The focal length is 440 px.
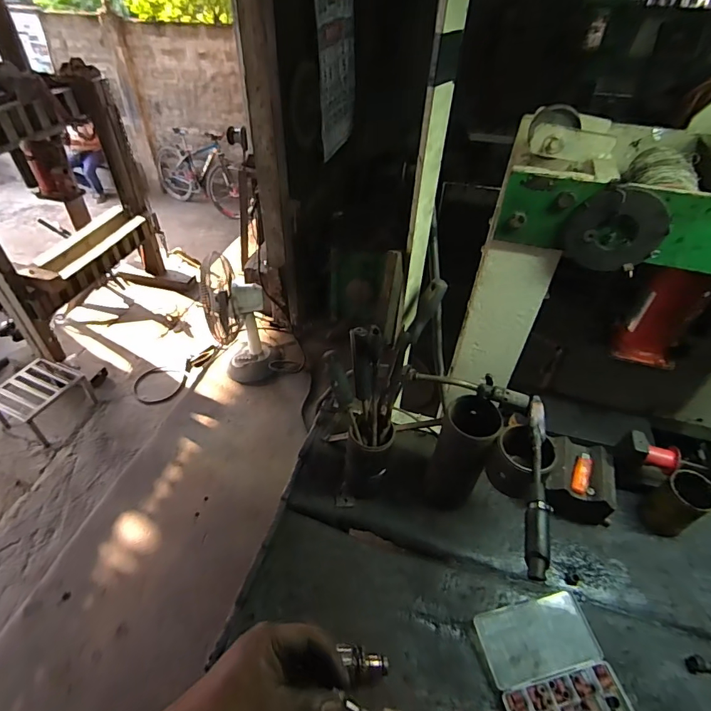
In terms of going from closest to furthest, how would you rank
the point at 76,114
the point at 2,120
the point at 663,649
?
the point at 663,649
the point at 2,120
the point at 76,114

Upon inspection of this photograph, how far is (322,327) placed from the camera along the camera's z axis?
8.411 feet

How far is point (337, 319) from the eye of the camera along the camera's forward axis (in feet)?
8.554

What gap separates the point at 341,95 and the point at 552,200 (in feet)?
6.530

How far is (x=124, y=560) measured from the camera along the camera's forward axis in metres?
1.544

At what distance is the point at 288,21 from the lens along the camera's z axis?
5.295 feet

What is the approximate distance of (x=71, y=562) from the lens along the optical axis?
152.6cm

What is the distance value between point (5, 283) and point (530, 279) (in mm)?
2409

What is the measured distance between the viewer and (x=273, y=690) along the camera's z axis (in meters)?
0.354

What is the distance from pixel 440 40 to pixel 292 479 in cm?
73.7

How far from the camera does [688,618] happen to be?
71.8 centimetres

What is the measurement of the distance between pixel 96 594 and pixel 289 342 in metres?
1.466

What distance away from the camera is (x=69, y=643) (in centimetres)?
133.4

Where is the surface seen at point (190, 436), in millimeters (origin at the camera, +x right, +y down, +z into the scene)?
(-753, 372, 1977)

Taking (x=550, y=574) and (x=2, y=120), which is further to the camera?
(x=2, y=120)

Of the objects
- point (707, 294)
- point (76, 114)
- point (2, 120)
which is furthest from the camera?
point (76, 114)

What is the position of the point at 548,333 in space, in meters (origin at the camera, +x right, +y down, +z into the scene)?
(0.855, -0.096, 1.963)

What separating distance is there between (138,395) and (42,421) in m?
0.477

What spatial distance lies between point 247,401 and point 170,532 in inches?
27.05

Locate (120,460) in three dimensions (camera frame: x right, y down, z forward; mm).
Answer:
(-1168, 520, 2146)

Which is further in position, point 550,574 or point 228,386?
point 228,386

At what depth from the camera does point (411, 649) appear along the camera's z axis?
681 mm
